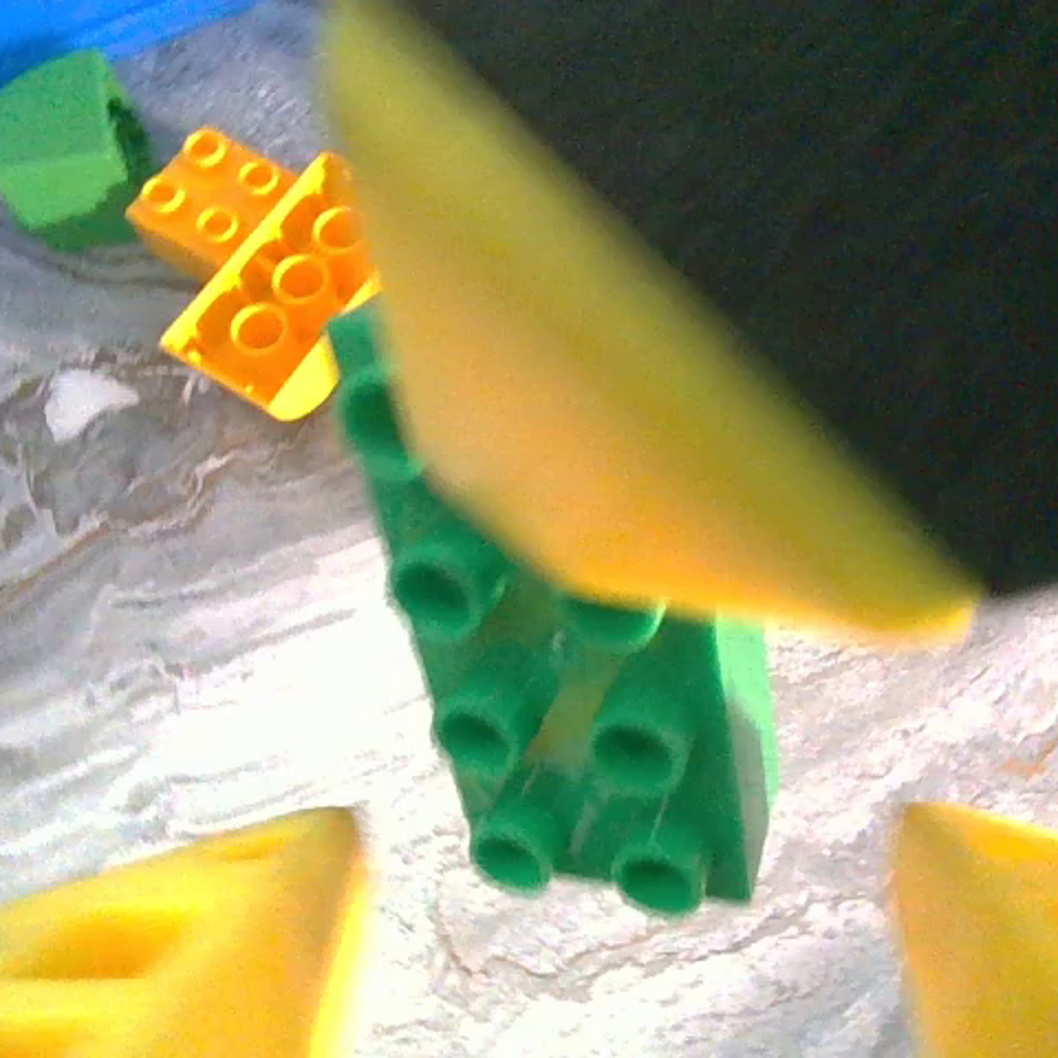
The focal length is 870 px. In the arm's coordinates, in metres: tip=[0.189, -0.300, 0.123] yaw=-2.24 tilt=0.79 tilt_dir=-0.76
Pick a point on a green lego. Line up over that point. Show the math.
Green lego: pixel (60, 153)
Where the gripper would land: (577, 844)
Gap right in the image: about -0.124 m
Gap up in the image: about 0.149 m
Image right, in the arm's axes = (cos(yaw), sin(yaw)) = (cos(-2.24), sin(-2.24)) = (-0.620, -0.784)
Image up, in the arm's axes = (-sin(yaw), cos(yaw)) = (0.784, -0.620)
Move = gap right * image right + gap up * image up = -0.124 * (-0.620, -0.784) + 0.149 * (0.784, -0.620) = (0.194, 0.005) m
Goal = tip + move = (0.189, -0.300) + (0.194, 0.005) = (0.383, -0.295) m
Length of the move = sqrt(0.194^2 + 0.005^2) = 0.194 m
Lined up already (within 0.02 m)? 0.194 >= 0.02, so no
